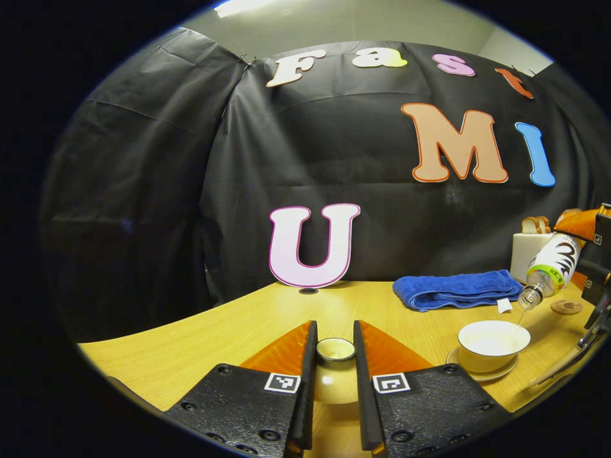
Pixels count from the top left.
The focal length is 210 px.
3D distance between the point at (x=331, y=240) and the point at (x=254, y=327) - 15.4 inches
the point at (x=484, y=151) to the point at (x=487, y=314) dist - 21.6 inches
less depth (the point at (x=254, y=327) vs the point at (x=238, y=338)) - the point at (x=238, y=338)
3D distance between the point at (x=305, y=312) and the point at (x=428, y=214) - 17.6 inches
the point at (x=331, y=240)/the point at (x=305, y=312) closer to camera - the point at (x=305, y=312)
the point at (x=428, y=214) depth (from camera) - 19.9 inches
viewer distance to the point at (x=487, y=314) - 9.0 inches
